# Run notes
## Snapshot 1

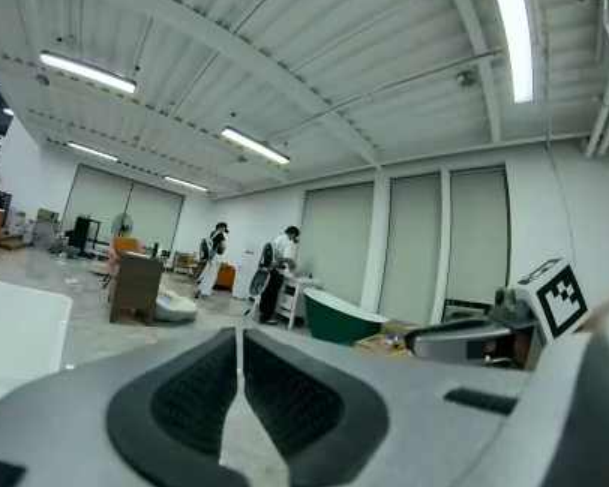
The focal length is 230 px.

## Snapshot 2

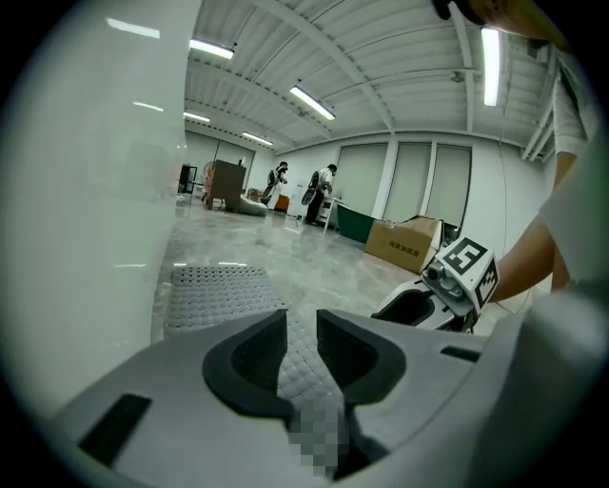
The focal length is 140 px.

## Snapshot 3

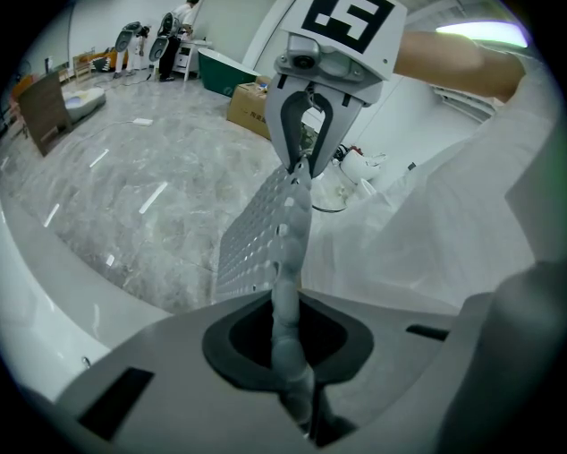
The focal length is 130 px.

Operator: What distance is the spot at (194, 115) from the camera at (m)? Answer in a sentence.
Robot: The camera is separated from the spot at (194, 115) by 1.16 meters.
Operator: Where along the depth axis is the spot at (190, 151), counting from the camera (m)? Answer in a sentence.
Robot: The depth at the spot at (190, 151) is 0.96 meters.
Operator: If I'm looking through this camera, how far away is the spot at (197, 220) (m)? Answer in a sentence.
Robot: The distance between the lens and the spot at (197, 220) is 0.79 meters.
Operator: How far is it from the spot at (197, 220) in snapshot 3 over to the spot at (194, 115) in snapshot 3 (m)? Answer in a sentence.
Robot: A string stretched from the spot at (197, 220) in snapshot 3 to the spot at (194, 115) in snapshot 3 would measure 1.43 meters.
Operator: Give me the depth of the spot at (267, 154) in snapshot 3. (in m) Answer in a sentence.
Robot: From the lens, the spot at (267, 154) in snapshot 3 is about 1.43 meters away.
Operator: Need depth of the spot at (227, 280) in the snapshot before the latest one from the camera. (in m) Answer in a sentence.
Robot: From the look of it, the spot at (227, 280) in the snapshot before the latest one is 0.49 meters from the camera.
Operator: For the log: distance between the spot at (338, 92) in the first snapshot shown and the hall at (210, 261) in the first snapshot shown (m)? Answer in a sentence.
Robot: The direct distance between the spot at (338, 92) in the first snapshot shown and the hall at (210, 261) in the first snapshot shown works out to 3.38 meters.
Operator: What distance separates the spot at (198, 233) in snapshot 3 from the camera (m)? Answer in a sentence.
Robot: The camera's distance to the spot at (198, 233) in snapshot 3 comes out to 0.77 meters.
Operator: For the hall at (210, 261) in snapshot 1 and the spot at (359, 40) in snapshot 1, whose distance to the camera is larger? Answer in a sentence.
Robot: From the camera's viewpoint, the farther of the hall at (210, 261) in snapshot 1 and the spot at (359, 40) in snapshot 1 is the hall at (210, 261) in snapshot 1.
